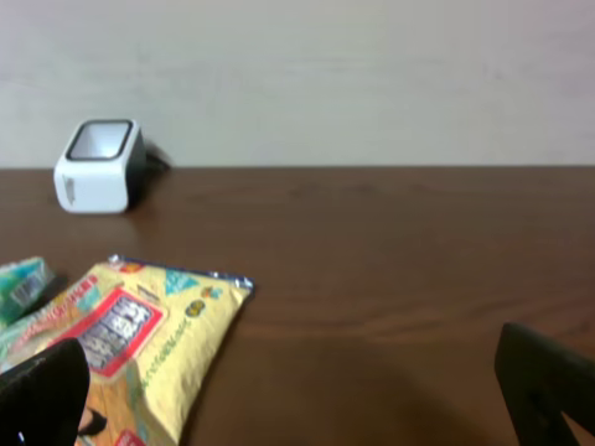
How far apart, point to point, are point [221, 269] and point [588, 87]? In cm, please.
55.3 centimetres
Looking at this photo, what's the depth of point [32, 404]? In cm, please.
7.3 centimetres
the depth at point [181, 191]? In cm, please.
54.4 centimetres
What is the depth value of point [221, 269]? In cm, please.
39.8 centimetres
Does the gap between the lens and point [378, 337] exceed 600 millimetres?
no
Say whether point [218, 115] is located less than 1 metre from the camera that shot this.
yes
